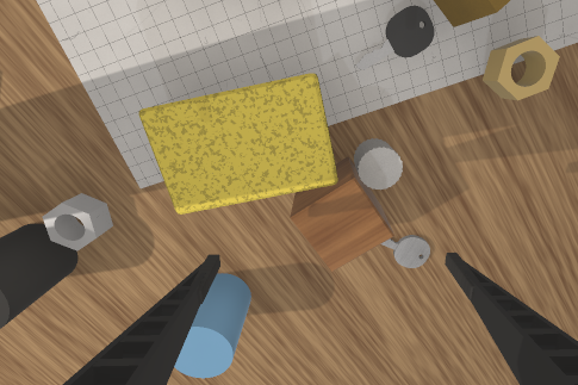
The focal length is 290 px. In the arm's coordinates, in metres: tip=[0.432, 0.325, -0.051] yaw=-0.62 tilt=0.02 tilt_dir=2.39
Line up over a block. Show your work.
Block: pixel (341, 218)
Spot straight below the gripper: (331, 226)
Offset right in the picture ~ 0.005 m
Offset up in the picture ~ 0.005 m
Picture right, in the arm's axes = (cos(yaw), sin(yaw)) = (cos(-0.62), sin(-0.62)) = (0.814, -0.581)
Picture up, in the arm's axes = (-sin(yaw), cos(yaw)) = (0.581, 0.814)
Move = offset right * picture right + offset up * picture up = 0.005 * (0.814, -0.581) + 0.005 * (0.581, 0.814) = (0.007, 0.001) m
Goal = tip + move = (0.432, 0.325) + (0.007, 0.001) = (0.439, 0.326) m
Length of the move = sqrt(0.007**2 + 0.001**2) = 0.007 m
Already lined up (within 0.02 m)? 0.007 < 0.02, so yes
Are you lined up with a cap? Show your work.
Cap: pixel (378, 164)
Spot straight below the gripper: (331, 226)
Offset right in the picture ~ 0.030 m
Offset up in the picture ~ 0.032 m
Picture right, in the arm's axes = (cos(yaw), sin(yaw)) = (cos(-0.62), sin(-0.62)) = (0.814, -0.581)
Picture up, in the arm's axes = (-sin(yaw), cos(yaw)) = (0.581, 0.814)
Move = offset right * picture right + offset up * picture up = 0.030 * (0.814, -0.581) + 0.032 * (0.581, 0.814) = (0.043, 0.009) m
Goal = tip + move = (0.432, 0.325) + (0.043, 0.009) = (0.475, 0.334) m
Length of the move = sqrt(0.043**2 + 0.009**2) = 0.044 m
Lined up (within 0.02 m)? 0.044 >= 0.02, so no
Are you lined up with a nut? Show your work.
Nut: pixel (534, 68)
Spot straight below the gripper: (331, 226)
Offset right in the picture ~ 0.126 m
Offset up in the picture ~ 0.091 m
Picture right, in the arm's axes = (cos(yaw), sin(yaw)) = (cos(-0.62), sin(-0.62)) = (0.814, -0.581)
Picture up, in the arm's axes = (-sin(yaw), cos(yaw)) = (0.581, 0.814)
Move = offset right * picture right + offset up * picture up = 0.126 * (0.814, -0.581) + 0.091 * (0.581, 0.814) = (0.155, 0.001) m
Goal = tip + move = (0.432, 0.325) + (0.155, 0.001) = (0.587, 0.326) m
Length of the move = sqrt(0.155**2 + 0.001**2) = 0.155 m
Lined up (within 0.02 m)? 0.155 >= 0.02, so no
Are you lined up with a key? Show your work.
Key: pixel (409, 250)
Spot straight below the gripper: (331, 226)
Offset right in the picture ~ 0.062 m
Offset up in the picture ~ -0.044 m
Picture right, in the arm's axes = (cos(yaw), sin(yaw)) = (cos(-0.62), sin(-0.62)) = (0.814, -0.581)
Picture up, in the arm's axes = (-sin(yaw), cos(yaw)) = (0.581, 0.814)
Move = offset right * picture right + offset up * picture up = 0.062 * (0.814, -0.581) + (-0.044) * (0.581, 0.814) = (0.025, -0.072) m
Goal = tip + move = (0.432, 0.325) + (0.025, -0.072) = (0.457, 0.253) m
Length of the move = sqrt(0.025**2 + (-0.072)**2) = 0.076 m
Lined up (within 0.02 m)? 0.076 >= 0.02, so no
